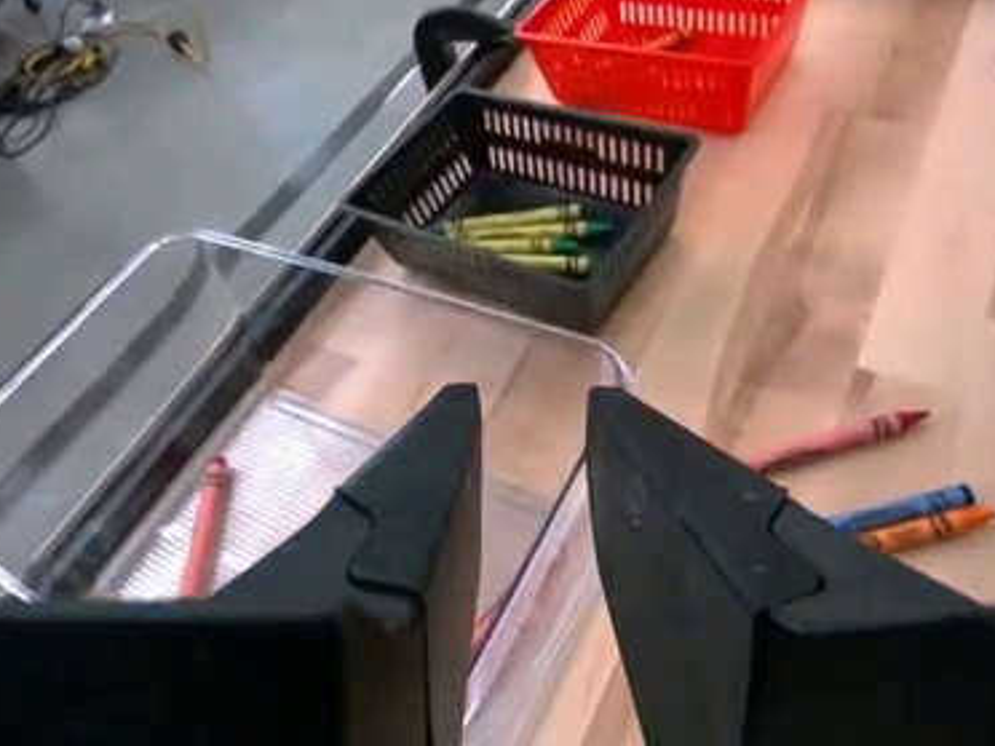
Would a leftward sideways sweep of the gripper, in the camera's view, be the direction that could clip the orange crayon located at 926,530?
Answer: No
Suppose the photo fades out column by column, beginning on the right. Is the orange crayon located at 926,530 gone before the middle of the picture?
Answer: Yes
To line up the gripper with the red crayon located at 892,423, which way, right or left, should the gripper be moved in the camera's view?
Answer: Right
